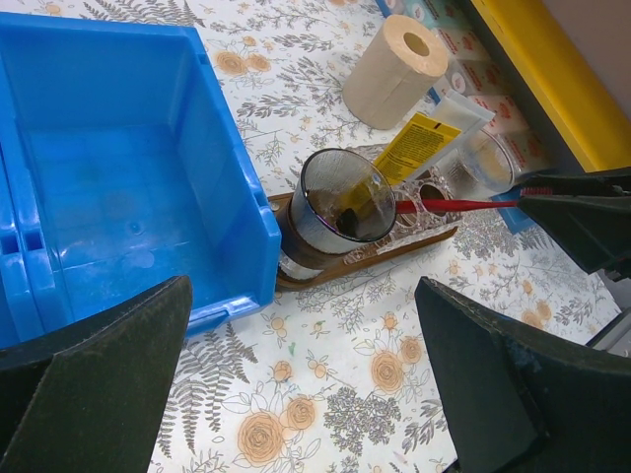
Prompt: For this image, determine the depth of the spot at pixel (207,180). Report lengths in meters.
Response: I'd say 0.347 meters.

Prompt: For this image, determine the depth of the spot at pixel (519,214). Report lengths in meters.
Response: I'd say 0.589 meters.

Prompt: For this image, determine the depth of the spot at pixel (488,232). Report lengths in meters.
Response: I'd say 0.569 meters.

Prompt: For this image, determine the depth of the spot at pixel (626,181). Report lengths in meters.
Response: I'd say 0.303 meters.

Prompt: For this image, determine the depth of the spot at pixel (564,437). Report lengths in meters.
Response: I'd say 0.066 meters.

